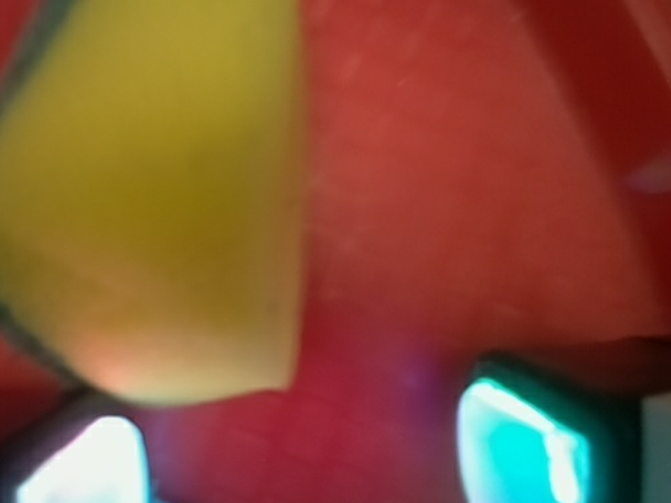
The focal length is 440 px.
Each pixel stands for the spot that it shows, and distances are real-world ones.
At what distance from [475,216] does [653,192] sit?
0.029 m

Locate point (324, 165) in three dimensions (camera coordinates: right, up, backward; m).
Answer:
(-0.002, 0.014, -0.071)

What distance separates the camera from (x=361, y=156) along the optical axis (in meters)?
0.072

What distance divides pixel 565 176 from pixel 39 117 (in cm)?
8.7

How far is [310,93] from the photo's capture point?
71 millimetres

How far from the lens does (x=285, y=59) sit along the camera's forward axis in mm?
71

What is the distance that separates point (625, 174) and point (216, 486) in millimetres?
84

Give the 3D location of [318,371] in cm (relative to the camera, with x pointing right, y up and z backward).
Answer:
(-0.2, -1.9, -6.8)

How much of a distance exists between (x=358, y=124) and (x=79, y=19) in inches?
1.91

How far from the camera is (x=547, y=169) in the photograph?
0.251ft

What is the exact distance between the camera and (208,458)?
0.210 ft

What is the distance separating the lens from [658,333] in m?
0.077

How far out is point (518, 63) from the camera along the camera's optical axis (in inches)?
3.05

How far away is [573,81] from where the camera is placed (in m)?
0.076

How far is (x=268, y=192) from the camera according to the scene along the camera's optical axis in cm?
6.9

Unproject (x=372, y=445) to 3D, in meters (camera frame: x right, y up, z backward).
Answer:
(0.006, -0.030, -0.068)

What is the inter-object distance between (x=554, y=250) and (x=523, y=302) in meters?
0.010

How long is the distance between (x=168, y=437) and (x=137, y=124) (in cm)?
4.8
